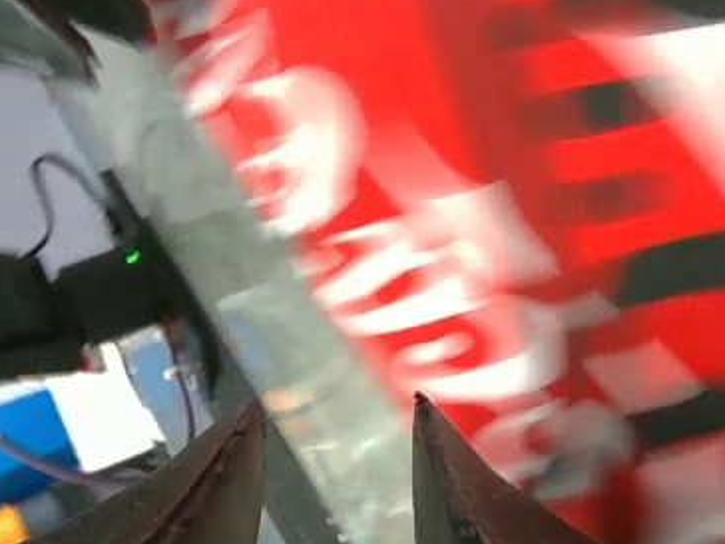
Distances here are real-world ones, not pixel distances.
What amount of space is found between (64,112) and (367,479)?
0.569 metres

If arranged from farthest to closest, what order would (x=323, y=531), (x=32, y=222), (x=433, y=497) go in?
1. (x=32, y=222)
2. (x=323, y=531)
3. (x=433, y=497)

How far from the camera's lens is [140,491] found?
3.88 inches

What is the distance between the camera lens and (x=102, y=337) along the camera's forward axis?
54.0cm

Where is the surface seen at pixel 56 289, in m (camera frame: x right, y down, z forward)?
(-0.208, 0.013, 0.533)

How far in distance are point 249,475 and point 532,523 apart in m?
0.061

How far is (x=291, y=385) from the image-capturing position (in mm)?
371

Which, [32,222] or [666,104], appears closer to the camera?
[666,104]

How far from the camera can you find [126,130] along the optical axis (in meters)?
0.508

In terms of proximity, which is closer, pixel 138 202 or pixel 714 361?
pixel 714 361

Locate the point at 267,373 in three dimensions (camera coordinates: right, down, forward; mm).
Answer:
(-49, 53, 406)

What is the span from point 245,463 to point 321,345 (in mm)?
181

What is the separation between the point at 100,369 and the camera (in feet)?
1.796

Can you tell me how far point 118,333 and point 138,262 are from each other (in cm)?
5.3

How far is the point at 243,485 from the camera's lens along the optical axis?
12.6cm

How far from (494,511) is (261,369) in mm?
334

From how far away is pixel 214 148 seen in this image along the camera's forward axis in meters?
0.339

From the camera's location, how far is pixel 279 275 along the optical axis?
12.69 inches

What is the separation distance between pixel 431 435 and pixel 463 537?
40 millimetres

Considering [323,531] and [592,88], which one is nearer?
[592,88]

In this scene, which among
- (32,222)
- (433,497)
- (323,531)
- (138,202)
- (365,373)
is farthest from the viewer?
(32,222)

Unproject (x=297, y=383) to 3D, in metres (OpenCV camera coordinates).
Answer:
(-0.030, 0.052, 0.362)

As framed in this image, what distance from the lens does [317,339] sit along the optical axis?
309 mm
